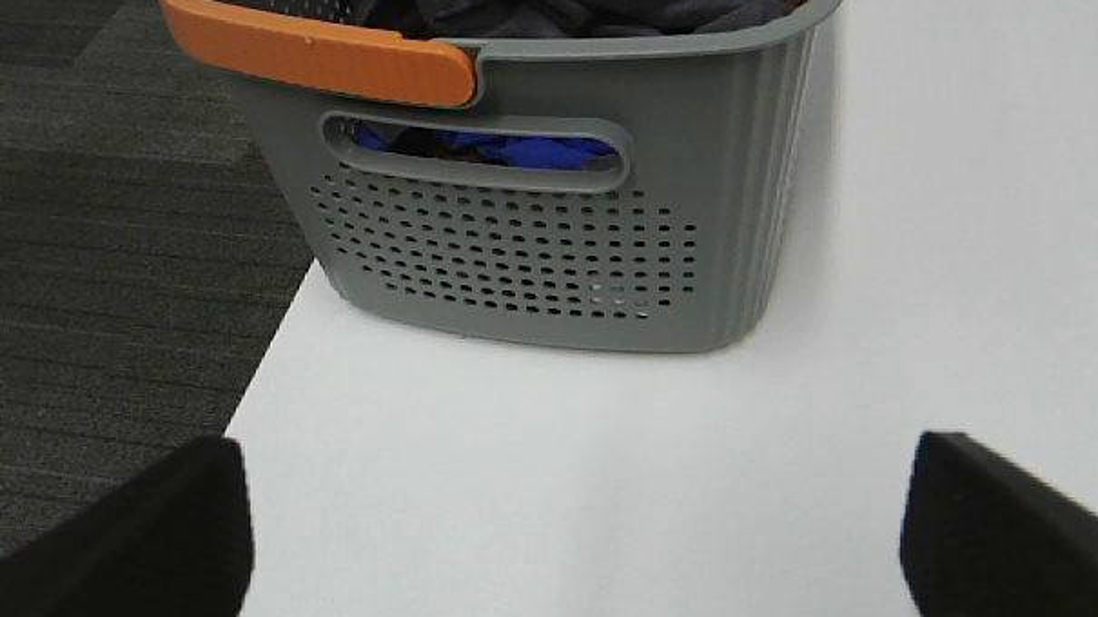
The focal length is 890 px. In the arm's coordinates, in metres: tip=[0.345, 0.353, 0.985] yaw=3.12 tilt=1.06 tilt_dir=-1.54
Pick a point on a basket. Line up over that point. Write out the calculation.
Basket: pixel (547, 240)
Spot straight below the gripper: below the picture
Offset right in the picture ≈ -0.024 m
Offset up in the picture ≈ 0.197 m
Picture right, in the arm's axes = (cos(yaw), sin(yaw)) = (cos(3.12), sin(3.12)) = (-1.000, 0.022)
Picture up, in the arm's axes = (-sin(yaw), cos(yaw)) = (-0.022, -1.000)
Move = offset right * picture right + offset up * picture up = -0.024 * (-1.000, 0.022) + 0.197 * (-0.022, -1.000) = (0.020, -0.198) m
Goal = tip + move = (0.345, 0.353) + (0.020, -0.198) = (0.365, 0.155) m
Distance to move = sqrt(0.020^2 + (-0.198)^2) = 0.199 m
Already lined up (within 0.02 m)? 0.199 >= 0.02, so no
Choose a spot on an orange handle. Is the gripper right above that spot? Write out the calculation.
Orange handle: pixel (300, 40)
Spot straight below the gripper: below the picture
Offset right in the picture ≈ -0.100 m
Offset up in the picture ≈ 0.203 m
Picture right, in the arm's axes = (cos(yaw), sin(yaw)) = (cos(3.12), sin(3.12)) = (-1.000, 0.022)
Picture up, in the arm's axes = (-sin(yaw), cos(yaw)) = (-0.022, -1.000)
Move = offset right * picture right + offset up * picture up = -0.100 * (-1.000, 0.022) + 0.203 * (-0.022, -1.000) = (0.096, -0.205) m
Goal = tip + move = (0.345, 0.353) + (0.096, -0.205) = (0.441, 0.148) m
Distance to move = sqrt(0.096^2 + (-0.205)^2) = 0.226 m
Lined up (within 0.02 m)? 0.226 >= 0.02, so no
